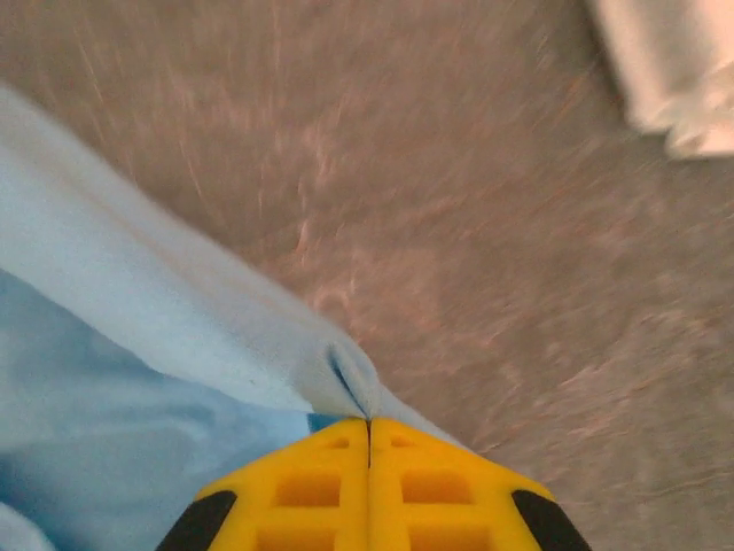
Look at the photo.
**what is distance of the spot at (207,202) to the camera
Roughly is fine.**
19 cm.

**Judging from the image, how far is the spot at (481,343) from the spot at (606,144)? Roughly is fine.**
14 cm.

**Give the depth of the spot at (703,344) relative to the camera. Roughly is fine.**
23 cm.

